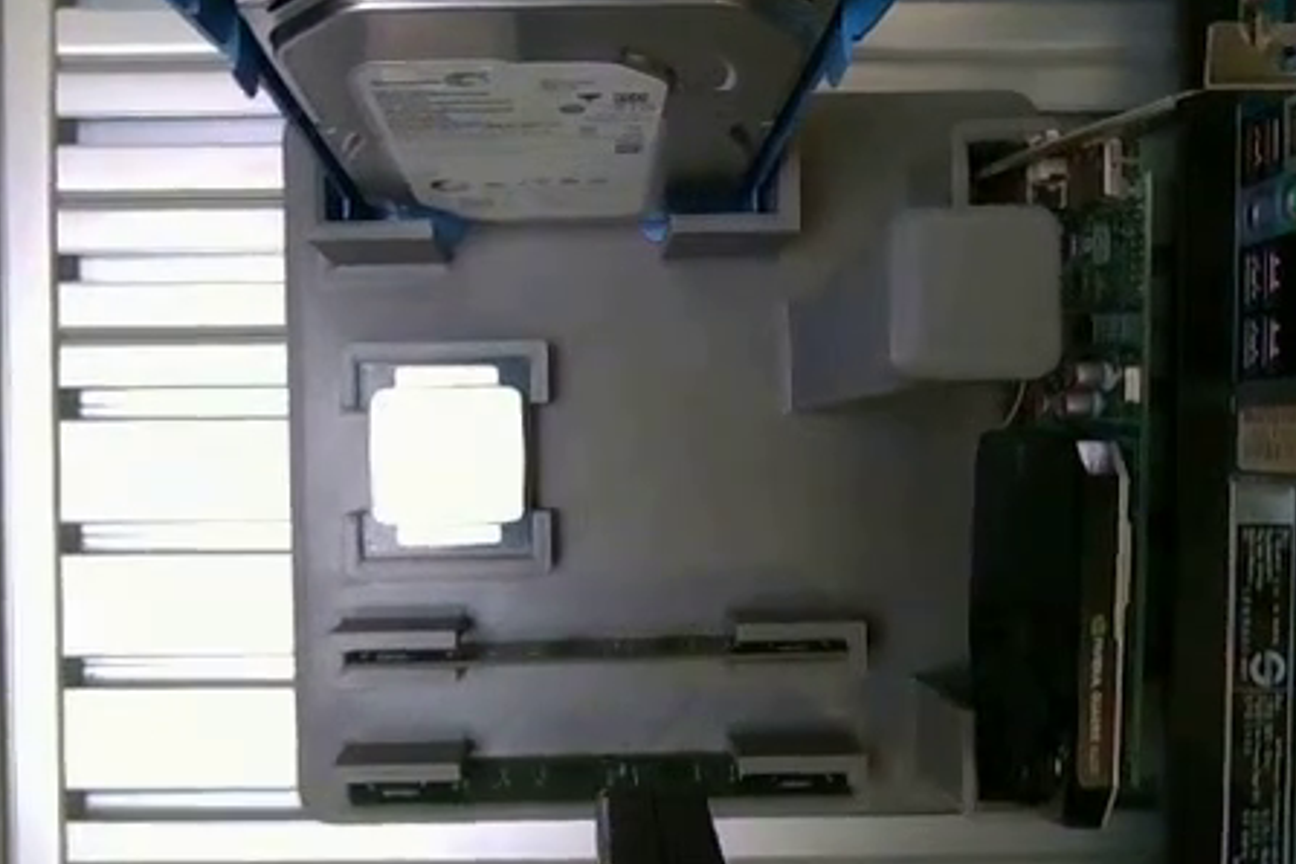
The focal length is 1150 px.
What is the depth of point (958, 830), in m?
0.34
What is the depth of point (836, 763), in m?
0.31
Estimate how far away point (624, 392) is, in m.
0.33
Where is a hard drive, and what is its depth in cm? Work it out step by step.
Pixel: (520, 53)
Endpoints: (210, 37), (856, 37)
Size in the image = 856 − 210 = 646 px
True size ≈ 11.1 cm
Distance from the camera = focal length × true size / size in the image = 1150 × 11.1 / 646 = 19.8 cm
